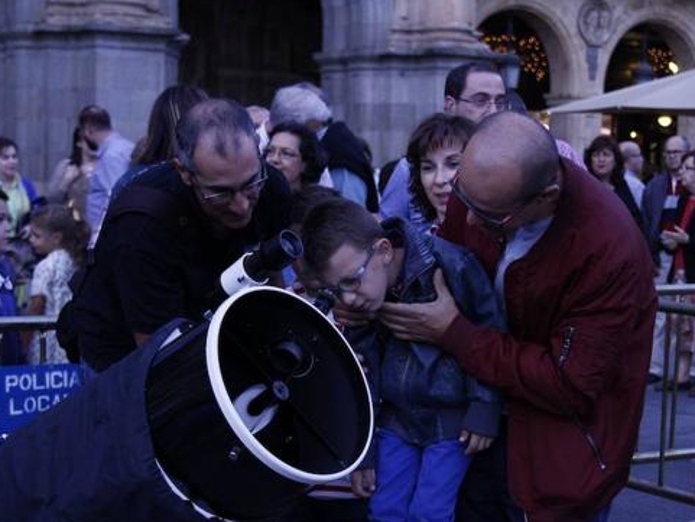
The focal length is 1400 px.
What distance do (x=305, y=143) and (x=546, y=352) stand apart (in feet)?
11.0

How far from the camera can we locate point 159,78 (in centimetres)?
1653

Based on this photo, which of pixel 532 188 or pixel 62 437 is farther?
pixel 532 188

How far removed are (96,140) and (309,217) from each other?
622 cm

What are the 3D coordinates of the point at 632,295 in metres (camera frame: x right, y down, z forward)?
(0.72, 0.09, 3.52)

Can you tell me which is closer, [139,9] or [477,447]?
[477,447]

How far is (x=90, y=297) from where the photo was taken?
4.05 meters

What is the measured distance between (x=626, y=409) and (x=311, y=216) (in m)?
1.01

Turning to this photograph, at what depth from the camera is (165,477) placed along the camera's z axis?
2.72 m

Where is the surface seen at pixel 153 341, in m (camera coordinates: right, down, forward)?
(-0.41, 0.17, 2.99)

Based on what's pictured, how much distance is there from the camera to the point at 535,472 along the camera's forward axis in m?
3.65

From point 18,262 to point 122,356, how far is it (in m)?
5.84

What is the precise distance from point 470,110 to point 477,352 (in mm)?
2427

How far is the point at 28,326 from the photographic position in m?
5.61

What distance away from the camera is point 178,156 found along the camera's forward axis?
364cm

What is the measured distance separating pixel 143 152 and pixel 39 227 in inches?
92.7

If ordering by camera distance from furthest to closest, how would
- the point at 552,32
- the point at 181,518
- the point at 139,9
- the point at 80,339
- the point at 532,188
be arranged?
1. the point at 552,32
2. the point at 139,9
3. the point at 80,339
4. the point at 532,188
5. the point at 181,518

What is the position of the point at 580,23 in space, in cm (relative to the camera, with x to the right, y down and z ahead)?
(438, -446, 2629)

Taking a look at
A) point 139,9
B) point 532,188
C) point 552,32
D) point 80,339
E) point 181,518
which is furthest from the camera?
point 552,32

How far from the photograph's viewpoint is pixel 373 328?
393 cm

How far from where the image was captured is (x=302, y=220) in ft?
13.2

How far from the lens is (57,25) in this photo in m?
16.3

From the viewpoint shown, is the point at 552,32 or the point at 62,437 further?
the point at 552,32
